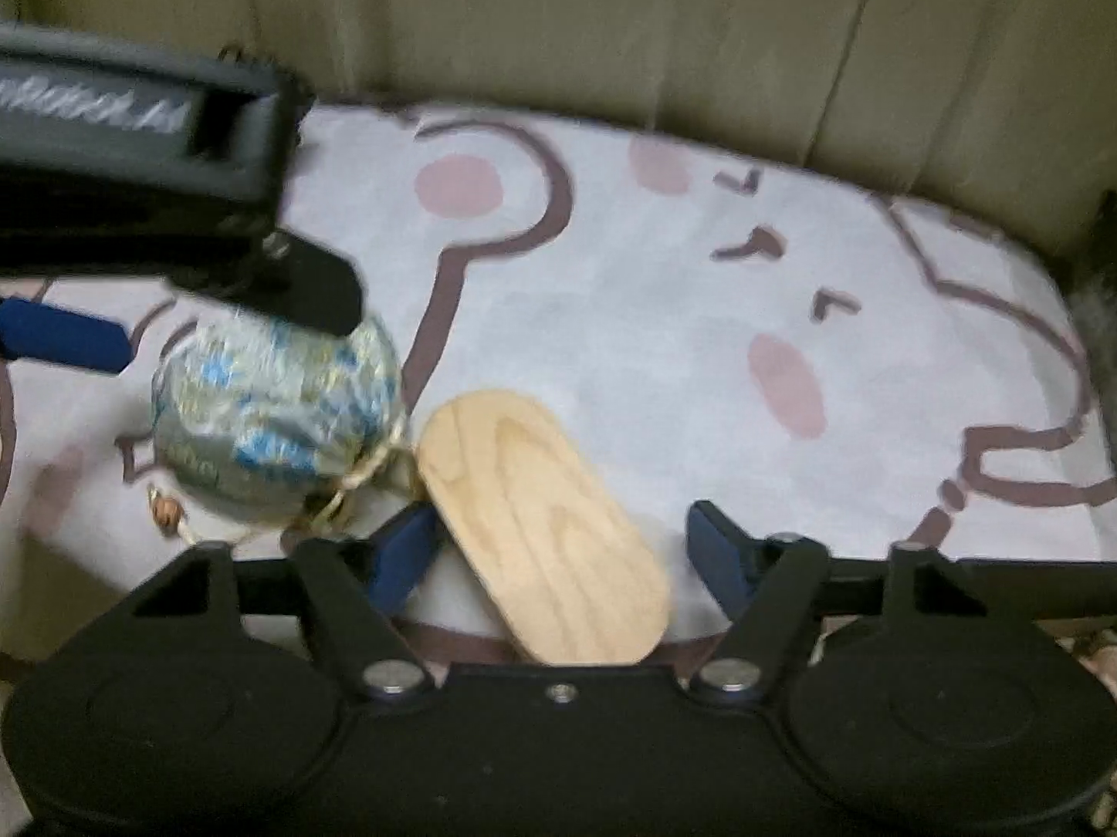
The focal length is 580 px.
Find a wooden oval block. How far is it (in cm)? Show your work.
Pixel: (543, 529)
Edges: (474, 572), (609, 492)
Size in pixels = √((609 - 474)² + (572 - 492)²) = 157 px
Real size ≈ 4.3 cm
Depth = focal length · real size / size in pixels = 580 · 4.3 / 157 = 15.9 cm
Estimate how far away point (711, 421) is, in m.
0.200
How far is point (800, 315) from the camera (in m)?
0.232
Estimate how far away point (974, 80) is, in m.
0.223
